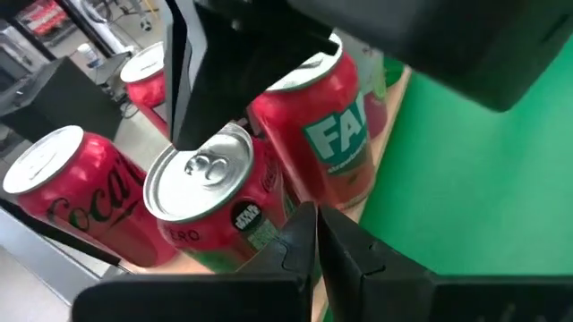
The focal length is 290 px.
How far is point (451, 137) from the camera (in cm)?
29.2
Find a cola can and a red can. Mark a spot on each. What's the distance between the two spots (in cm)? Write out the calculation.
Cola can: at (218, 201), depth ≈ 11.2 cm
Red can: at (74, 182), depth ≈ 17.4 cm
Difference in the image plane ≈ 10.3 cm
Depth difference = 17.4 - 11.2 = 6.2 cm
Total distance = √(difference in the image plane² + depth difference²) = √(10.3² + 6.2²) = 12.0 cm
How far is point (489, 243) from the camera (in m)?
0.22
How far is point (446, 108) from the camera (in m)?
0.32
